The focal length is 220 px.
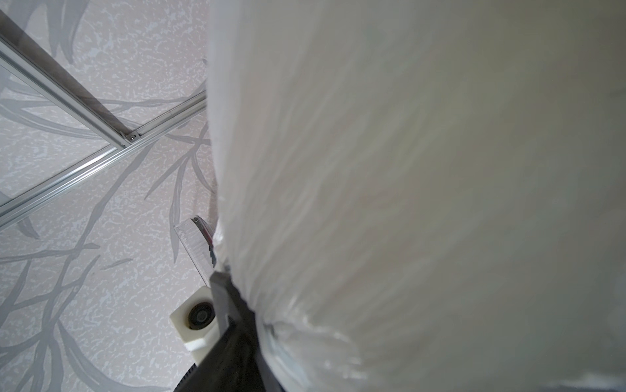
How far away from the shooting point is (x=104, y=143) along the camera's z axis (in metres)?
0.580

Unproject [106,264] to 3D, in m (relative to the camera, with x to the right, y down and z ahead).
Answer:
(-0.532, 0.165, 0.554)

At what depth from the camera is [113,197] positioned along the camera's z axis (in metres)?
0.595

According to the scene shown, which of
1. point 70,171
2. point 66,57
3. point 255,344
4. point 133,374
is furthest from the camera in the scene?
point 70,171

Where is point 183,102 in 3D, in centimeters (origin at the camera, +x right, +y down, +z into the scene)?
(-38.5, -25.9, 65.2)

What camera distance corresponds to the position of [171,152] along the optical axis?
25.46 inches

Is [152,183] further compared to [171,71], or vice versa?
[152,183]

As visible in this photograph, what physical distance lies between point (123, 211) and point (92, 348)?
1.012ft

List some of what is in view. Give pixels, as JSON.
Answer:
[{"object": "bag", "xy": [409, 204]}]

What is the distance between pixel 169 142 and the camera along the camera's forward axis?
0.653 meters

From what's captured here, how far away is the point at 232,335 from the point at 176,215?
25.08 inches

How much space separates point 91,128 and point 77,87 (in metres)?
0.080

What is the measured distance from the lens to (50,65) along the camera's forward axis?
1.317ft

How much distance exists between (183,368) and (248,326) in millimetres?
638

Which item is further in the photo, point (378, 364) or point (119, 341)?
point (119, 341)

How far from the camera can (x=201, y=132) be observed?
26.55 inches

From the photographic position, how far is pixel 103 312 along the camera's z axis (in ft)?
1.735

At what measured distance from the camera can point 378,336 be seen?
0.078 meters
